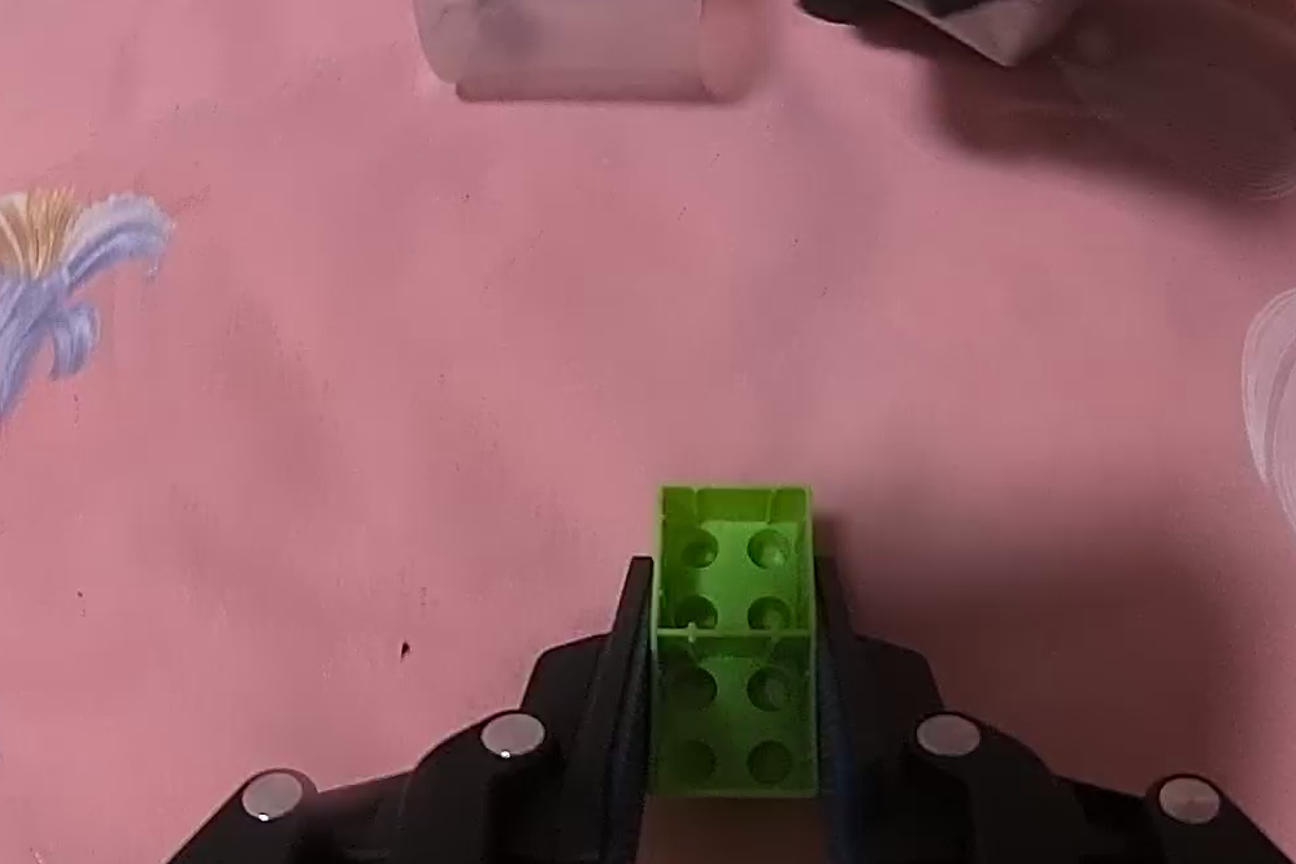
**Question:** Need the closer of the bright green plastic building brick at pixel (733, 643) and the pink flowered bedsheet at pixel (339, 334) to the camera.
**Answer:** bright green plastic building brick

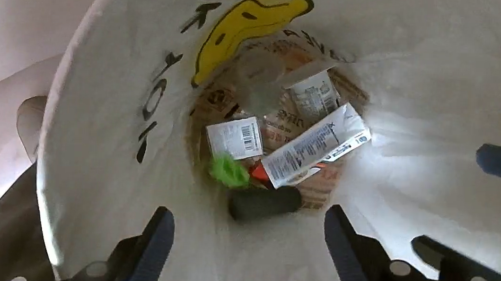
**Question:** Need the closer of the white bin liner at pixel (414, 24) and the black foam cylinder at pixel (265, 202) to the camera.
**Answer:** white bin liner

